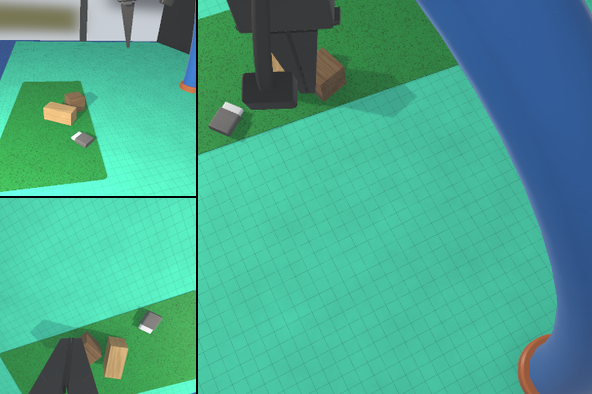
(1) What depth does the camera see the block @ [114, 357] at?
[A] 175 millimetres
[B] 310 millimetres
Solution: B
(2) What depth does the camera see the spot at [194, 229] at?
[A] 184 millimetres
[B] 285 millimetres
Solution: B
(3) What depth does the camera see the plug @ [149, 321] at?
[A] 170 millimetres
[B] 320 millimetres
Solution: B
(4) What depth does the camera see the spot at [113, 344] at?
[A] 308 millimetres
[B] 163 millimetres
Solution: A
(5) What depth does the camera see the spot at [54, 276] at?
[A] 611 millimetres
[B] 294 millimetres
Solution: B
(6) What depth does the camera see the spot at [11, 330] at?
[A] 706 millimetres
[B] 1543 millimetres
[C] 323 millimetres
Solution: C
